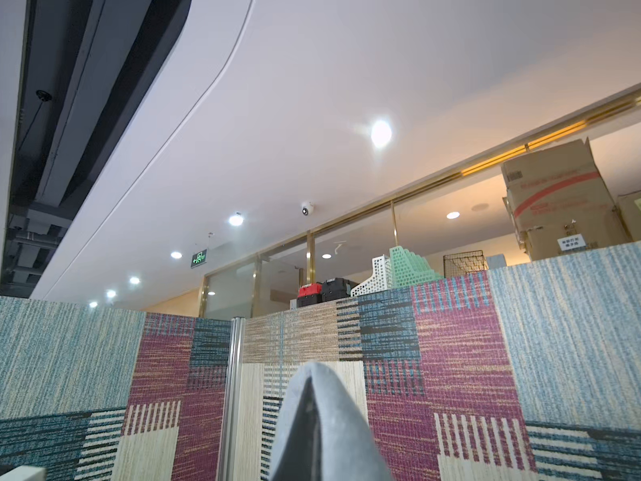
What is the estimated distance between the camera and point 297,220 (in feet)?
8.701

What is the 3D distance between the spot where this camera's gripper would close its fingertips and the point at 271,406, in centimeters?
77.4

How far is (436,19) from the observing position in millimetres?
1163

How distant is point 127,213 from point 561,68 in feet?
10.579

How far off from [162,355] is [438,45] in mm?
1601

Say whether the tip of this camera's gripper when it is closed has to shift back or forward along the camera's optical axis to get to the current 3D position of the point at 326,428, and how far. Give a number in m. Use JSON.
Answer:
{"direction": "back", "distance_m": 0.026}

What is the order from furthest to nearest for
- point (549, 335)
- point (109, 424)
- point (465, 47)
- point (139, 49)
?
point (139, 49), point (465, 47), point (109, 424), point (549, 335)

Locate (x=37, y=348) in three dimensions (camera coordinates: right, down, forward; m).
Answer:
(-0.612, 0.218, 0.582)

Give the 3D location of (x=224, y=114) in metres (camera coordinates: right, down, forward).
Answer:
(-0.553, -0.680, 1.544)

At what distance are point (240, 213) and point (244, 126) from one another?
3.302 ft

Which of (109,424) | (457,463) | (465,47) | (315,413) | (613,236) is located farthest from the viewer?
(465,47)

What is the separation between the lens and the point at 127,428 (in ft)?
2.186

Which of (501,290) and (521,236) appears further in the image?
(521,236)

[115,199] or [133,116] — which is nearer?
[133,116]

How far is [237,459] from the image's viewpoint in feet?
2.630

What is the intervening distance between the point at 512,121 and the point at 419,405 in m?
1.786

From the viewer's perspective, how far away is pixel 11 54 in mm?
1333

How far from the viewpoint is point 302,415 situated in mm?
73

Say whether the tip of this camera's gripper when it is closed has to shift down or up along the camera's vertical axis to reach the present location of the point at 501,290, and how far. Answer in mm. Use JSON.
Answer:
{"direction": "down", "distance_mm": 29}

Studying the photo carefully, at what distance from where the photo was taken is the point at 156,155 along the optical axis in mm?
1833

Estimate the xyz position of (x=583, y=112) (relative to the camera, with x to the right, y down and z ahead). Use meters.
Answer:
(1.558, -0.710, 1.594)

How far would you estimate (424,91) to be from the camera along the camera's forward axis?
57.57 inches

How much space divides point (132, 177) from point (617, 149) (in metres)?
3.368

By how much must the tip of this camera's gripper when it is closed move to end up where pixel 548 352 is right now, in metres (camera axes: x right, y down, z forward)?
(0.341, 0.107, 0.310)

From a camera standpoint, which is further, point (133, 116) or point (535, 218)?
point (133, 116)

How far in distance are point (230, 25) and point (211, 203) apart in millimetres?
1411

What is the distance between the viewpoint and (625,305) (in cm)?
36.6
